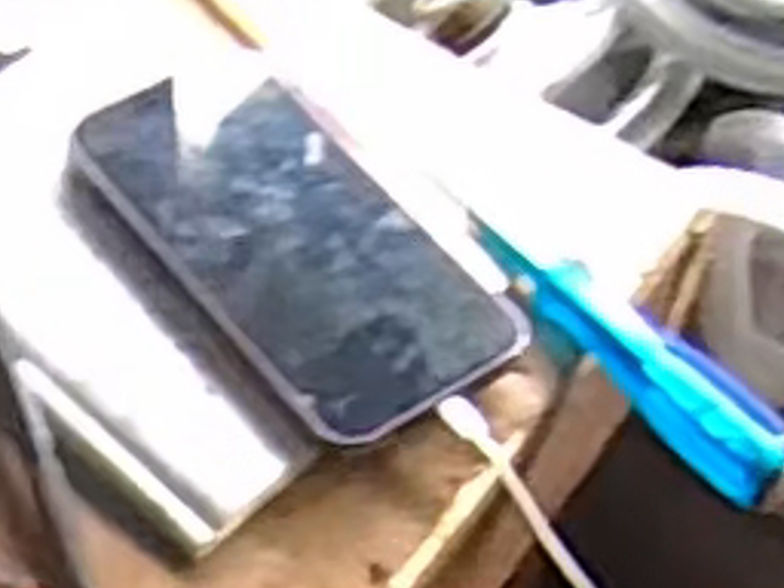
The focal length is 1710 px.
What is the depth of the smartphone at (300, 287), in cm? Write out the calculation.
Opposite edges: (136, 91), (444, 399)
Physical size across the line of sight ≈ 14.4 cm
Apparent size = √((444 - 136)² + (399 - 91)²) = 436 px
Depth = focal length · physical size / apparent size = 1710 · 14.4 / 436 = 56.5 cm
